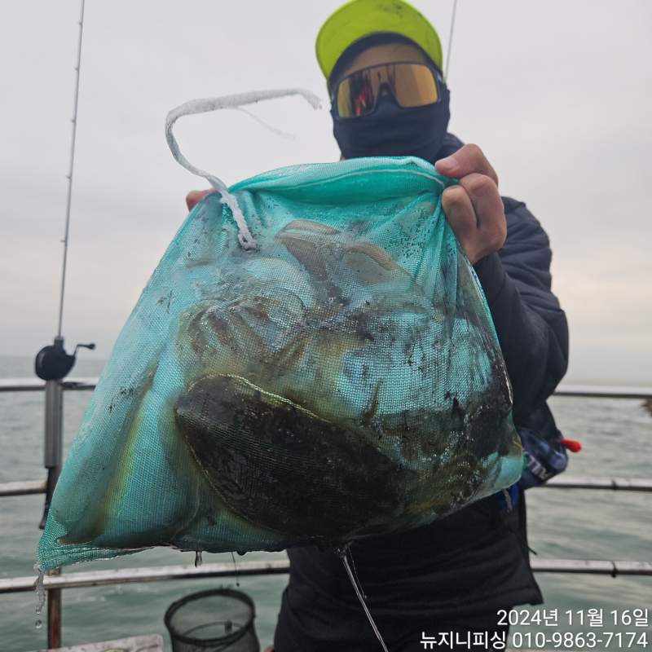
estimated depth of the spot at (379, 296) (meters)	0.555
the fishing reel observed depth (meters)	0.980
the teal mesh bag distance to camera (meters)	0.516
